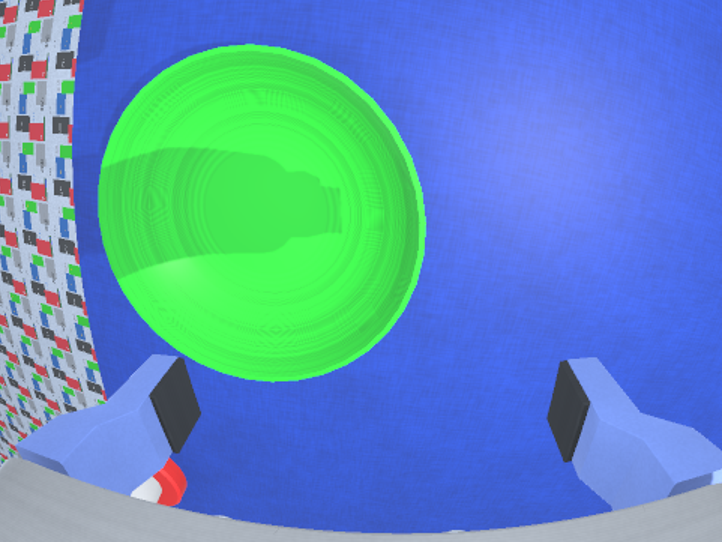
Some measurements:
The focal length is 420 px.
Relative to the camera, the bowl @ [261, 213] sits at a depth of 252 mm.
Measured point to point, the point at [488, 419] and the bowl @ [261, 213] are 229 mm apart.
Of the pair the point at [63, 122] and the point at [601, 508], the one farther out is the point at [63, 122].
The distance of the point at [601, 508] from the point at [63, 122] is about 1723 mm.
